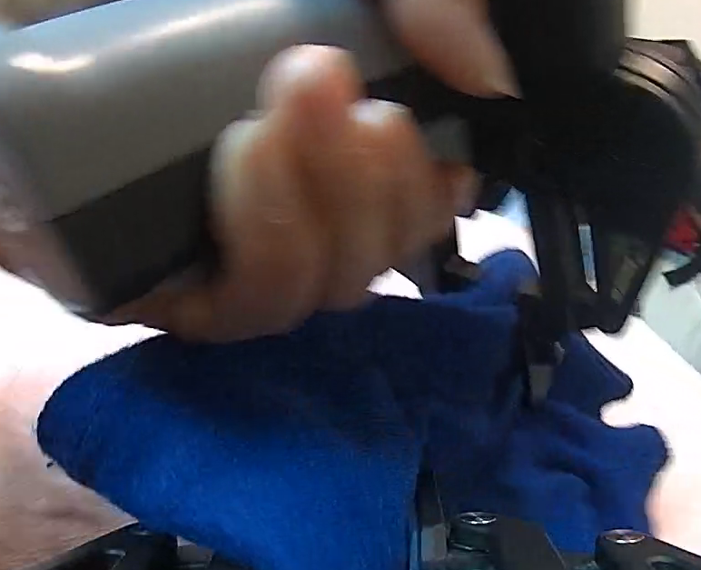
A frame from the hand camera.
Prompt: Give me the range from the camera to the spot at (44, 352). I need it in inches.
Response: 8.6

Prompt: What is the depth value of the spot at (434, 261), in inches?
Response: 10.0

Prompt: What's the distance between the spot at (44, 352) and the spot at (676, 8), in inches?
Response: 103.0

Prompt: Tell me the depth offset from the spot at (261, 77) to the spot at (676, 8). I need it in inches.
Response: 82.6

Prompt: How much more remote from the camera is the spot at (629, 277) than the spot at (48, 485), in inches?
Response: 1.1

